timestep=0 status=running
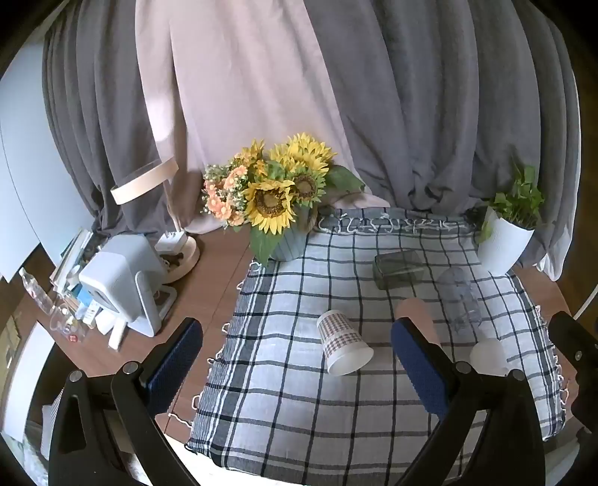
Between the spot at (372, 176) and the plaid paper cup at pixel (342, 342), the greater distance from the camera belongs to the spot at (372, 176).
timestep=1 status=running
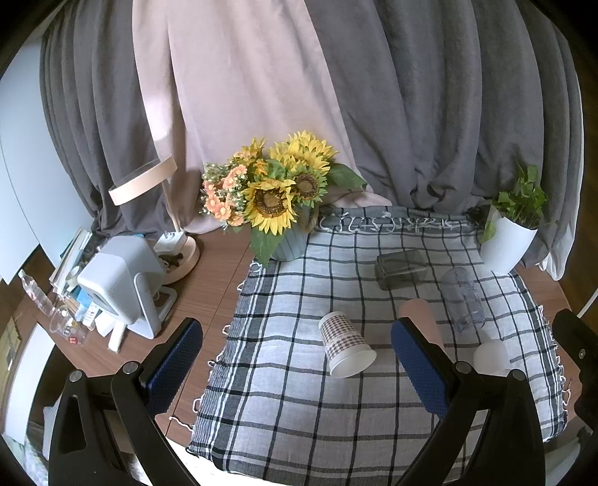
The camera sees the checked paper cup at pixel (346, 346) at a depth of twelve inches.
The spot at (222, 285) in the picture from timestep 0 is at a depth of twenty-one inches.
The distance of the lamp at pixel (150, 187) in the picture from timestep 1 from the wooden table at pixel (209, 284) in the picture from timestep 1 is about eleven inches.
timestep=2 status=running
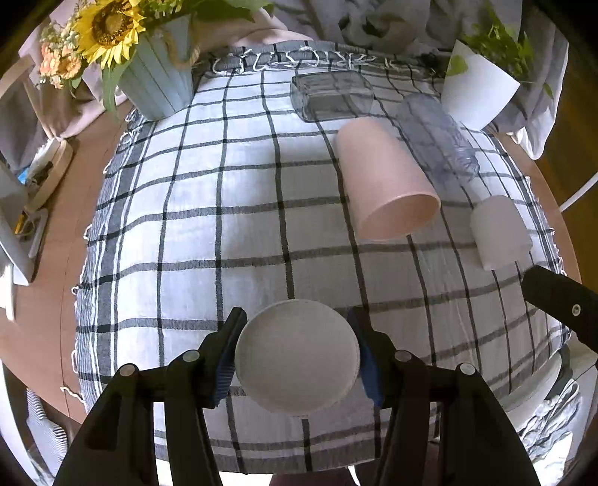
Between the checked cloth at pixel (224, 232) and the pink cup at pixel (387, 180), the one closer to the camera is the pink cup.
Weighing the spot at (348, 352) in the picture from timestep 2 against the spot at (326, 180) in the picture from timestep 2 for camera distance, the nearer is the spot at (348, 352) in the picture from timestep 2.
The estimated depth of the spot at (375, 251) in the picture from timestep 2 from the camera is eight inches.
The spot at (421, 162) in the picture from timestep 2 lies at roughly ten inches from the camera.
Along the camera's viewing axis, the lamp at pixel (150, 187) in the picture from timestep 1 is fifteen inches out.
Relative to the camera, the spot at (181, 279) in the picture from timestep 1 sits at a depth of twenty-two inches.
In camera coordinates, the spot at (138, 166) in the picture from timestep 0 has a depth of twenty-three inches.
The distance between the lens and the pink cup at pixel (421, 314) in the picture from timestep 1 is thirteen inches.
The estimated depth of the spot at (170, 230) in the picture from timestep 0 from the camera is twenty-seven inches.
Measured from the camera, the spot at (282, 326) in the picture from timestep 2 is three inches away.
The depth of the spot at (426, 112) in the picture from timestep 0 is fifteen inches.
